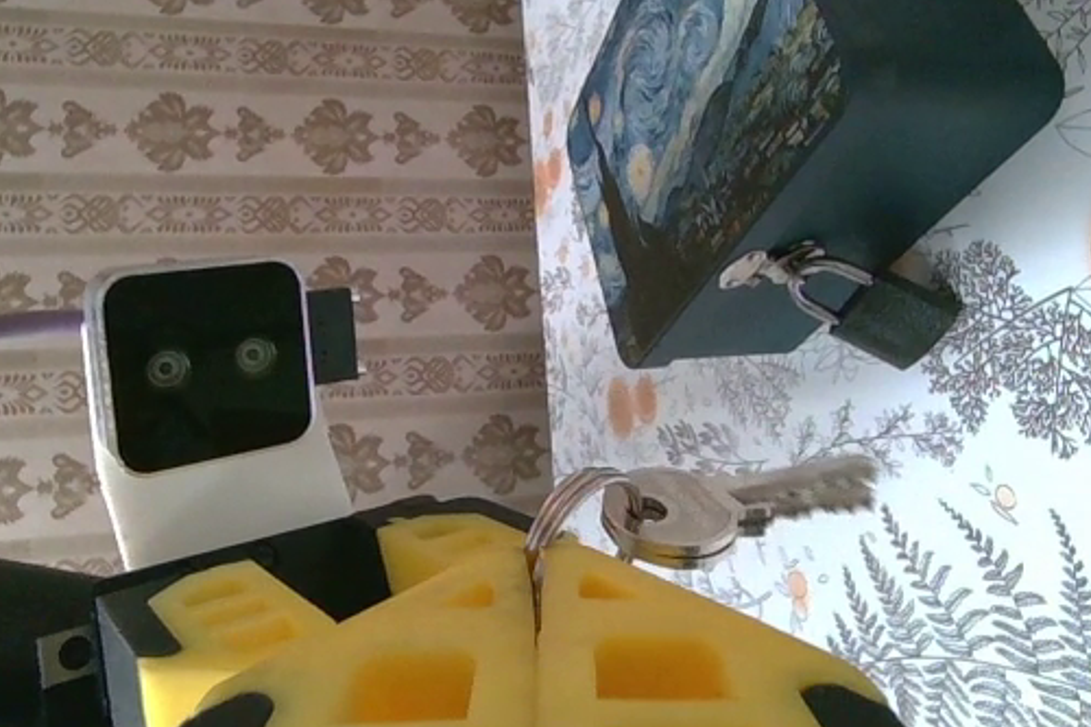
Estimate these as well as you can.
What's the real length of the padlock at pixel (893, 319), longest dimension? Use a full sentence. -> Measured end to end, the padlock at pixel (893, 319) is approximately 2.0 in.
